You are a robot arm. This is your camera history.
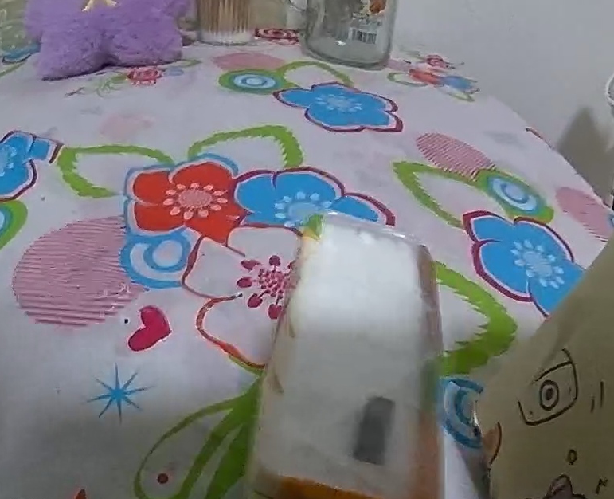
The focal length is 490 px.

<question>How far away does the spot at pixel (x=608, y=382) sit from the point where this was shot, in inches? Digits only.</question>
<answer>3.5</answer>
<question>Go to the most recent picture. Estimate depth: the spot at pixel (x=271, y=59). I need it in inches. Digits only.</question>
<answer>15.8</answer>
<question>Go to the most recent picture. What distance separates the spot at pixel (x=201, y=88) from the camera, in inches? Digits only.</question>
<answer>13.0</answer>
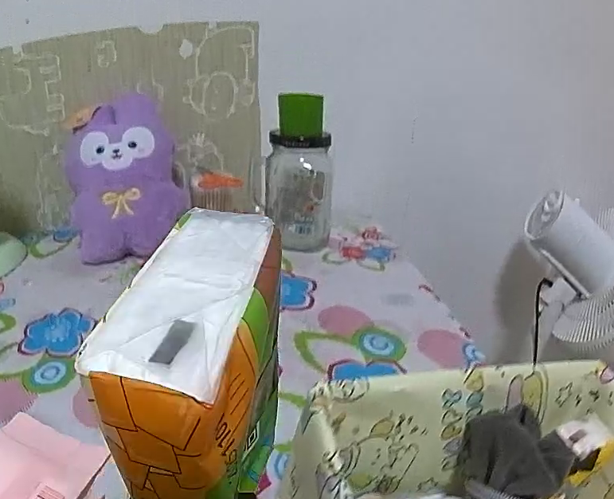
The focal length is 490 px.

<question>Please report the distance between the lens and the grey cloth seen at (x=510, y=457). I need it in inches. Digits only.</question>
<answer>8.2</answer>
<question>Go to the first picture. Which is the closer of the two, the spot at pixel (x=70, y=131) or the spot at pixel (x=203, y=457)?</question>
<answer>spot at pixel (x=203, y=457)</answer>
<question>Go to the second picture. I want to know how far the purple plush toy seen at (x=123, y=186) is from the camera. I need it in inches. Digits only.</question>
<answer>21.2</answer>
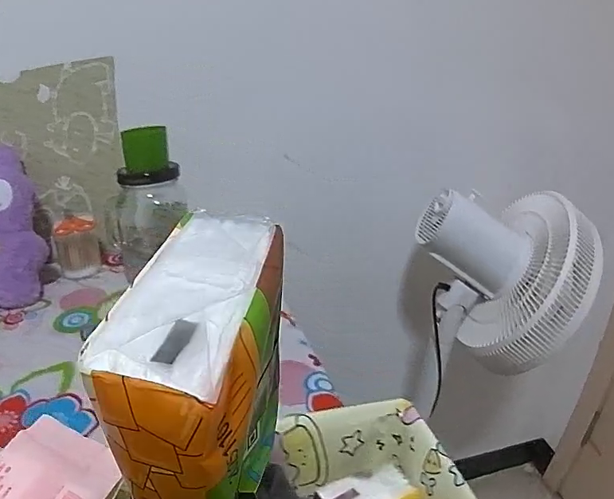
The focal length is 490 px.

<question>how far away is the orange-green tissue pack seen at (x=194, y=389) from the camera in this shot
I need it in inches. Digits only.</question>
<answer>2.5</answer>
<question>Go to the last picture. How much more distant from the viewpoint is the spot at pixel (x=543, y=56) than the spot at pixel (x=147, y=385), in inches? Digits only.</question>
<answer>28.1</answer>
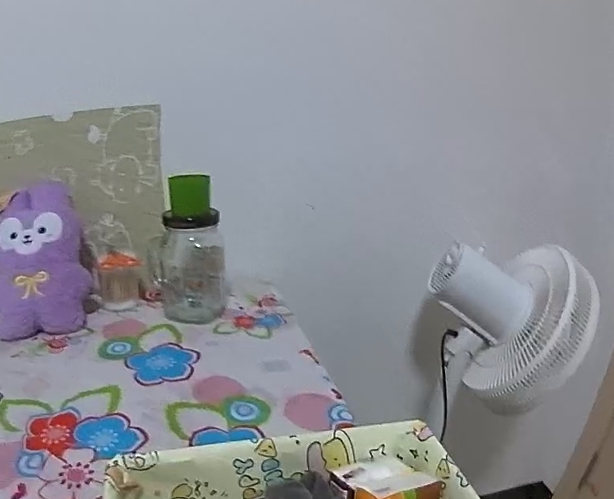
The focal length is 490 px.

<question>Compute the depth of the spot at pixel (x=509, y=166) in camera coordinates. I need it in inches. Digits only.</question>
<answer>33.8</answer>
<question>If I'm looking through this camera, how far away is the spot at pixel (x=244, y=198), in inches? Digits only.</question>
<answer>29.1</answer>
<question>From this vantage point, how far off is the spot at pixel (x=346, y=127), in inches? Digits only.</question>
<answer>29.8</answer>
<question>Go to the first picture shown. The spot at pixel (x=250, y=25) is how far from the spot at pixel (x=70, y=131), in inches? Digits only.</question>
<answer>9.4</answer>
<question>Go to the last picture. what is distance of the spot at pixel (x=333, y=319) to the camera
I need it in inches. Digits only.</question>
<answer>33.1</answer>
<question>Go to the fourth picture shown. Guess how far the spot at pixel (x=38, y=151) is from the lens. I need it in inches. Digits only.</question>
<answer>24.6</answer>
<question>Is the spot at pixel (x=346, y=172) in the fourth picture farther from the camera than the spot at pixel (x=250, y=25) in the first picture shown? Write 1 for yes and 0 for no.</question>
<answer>1</answer>
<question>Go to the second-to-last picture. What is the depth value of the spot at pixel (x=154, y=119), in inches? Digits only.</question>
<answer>24.8</answer>
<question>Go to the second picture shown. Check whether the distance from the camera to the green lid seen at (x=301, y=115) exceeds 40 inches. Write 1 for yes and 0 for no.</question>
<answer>0</answer>
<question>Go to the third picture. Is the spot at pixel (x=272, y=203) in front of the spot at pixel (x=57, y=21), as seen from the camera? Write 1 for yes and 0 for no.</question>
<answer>0</answer>
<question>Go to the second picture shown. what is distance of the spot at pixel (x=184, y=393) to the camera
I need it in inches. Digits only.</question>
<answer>2.4</answer>
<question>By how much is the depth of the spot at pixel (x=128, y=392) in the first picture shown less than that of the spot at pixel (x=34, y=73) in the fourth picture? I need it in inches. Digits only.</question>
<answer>18.1</answer>
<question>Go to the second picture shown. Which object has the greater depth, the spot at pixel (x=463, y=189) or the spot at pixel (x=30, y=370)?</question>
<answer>spot at pixel (x=463, y=189)</answer>
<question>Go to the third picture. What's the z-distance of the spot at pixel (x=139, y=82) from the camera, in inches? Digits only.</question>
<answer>23.9</answer>
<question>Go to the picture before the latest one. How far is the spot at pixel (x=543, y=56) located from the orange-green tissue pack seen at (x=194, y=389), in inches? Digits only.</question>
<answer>36.8</answer>
